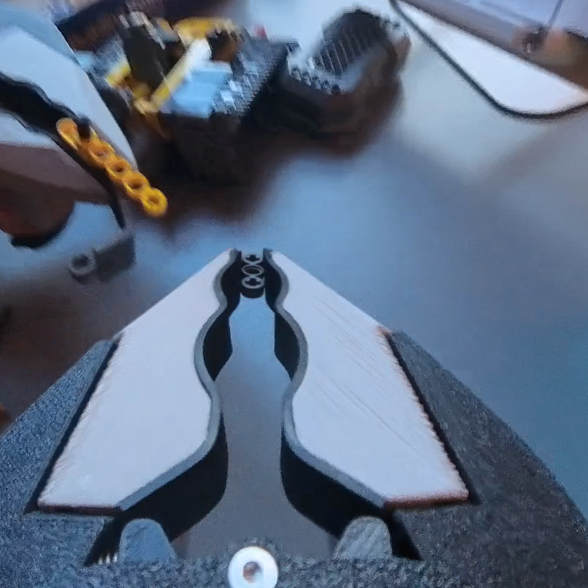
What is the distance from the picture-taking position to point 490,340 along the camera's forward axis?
22.0cm

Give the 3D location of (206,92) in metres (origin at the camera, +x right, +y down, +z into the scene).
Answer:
(-0.054, -0.121, 0.256)

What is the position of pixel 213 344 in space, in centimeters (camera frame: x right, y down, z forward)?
(-1.9, 1.2, 9.8)

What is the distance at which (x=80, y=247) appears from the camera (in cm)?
29.2

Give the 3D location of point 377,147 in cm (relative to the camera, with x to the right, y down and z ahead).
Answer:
(5.5, -10.1, 30.5)

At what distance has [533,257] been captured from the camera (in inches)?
9.61

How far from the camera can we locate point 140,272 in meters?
0.269

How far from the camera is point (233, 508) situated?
189 mm

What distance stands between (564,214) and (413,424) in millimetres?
230

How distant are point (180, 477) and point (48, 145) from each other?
0.410 feet

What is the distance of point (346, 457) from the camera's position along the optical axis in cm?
7.1

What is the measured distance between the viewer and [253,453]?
0.659 feet

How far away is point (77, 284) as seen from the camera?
10.59 inches

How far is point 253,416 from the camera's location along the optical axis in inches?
8.30
